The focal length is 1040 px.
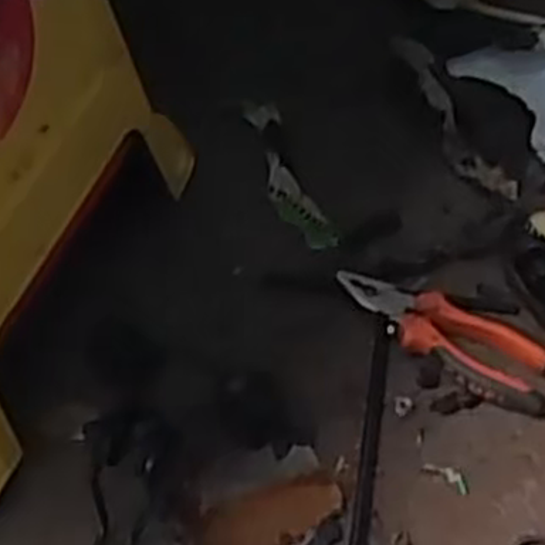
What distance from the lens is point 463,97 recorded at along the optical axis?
0.834m

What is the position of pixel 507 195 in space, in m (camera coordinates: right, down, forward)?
(0.182, -0.060, 0.809)

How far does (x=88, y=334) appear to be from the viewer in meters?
0.728

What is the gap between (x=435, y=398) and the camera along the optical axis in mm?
720

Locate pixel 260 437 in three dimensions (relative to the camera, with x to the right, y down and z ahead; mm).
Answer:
(-8, 110, 709)

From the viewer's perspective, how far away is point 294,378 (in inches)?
28.80

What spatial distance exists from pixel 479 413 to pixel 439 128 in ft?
0.780

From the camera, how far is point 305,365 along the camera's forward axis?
73.6cm

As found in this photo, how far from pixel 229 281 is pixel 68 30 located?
23.7 cm

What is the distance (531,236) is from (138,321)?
0.986 feet

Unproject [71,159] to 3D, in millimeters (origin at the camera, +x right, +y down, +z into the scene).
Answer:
(-129, -73, 666)

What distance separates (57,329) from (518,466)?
1.058ft

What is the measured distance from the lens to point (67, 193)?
67.0 centimetres

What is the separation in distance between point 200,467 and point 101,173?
20.5cm

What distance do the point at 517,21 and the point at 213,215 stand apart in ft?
1.014

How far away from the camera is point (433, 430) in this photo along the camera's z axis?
711 mm

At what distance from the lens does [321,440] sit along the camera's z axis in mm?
710

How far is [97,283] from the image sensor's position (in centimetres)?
75.7
